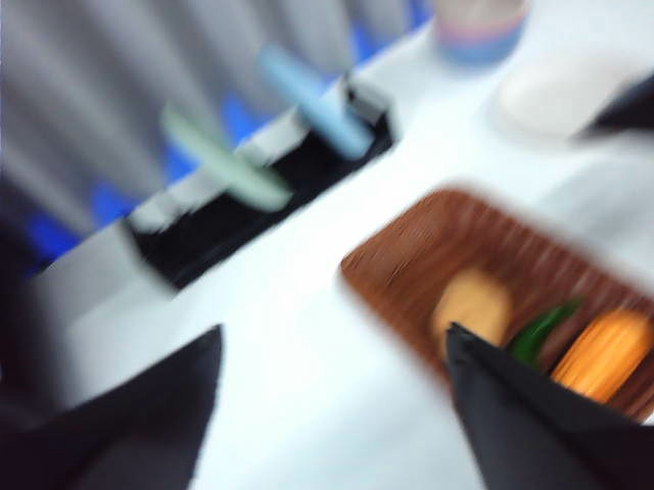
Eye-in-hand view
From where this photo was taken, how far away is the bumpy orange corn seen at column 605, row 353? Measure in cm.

38.4 centimeters

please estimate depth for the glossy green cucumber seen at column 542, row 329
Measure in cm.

43.7 centimeters

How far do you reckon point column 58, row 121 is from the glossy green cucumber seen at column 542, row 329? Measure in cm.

66.2 centimeters

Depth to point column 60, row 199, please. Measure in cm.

70.9 centimeters

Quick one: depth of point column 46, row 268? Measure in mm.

758 millimeters

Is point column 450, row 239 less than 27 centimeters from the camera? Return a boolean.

False

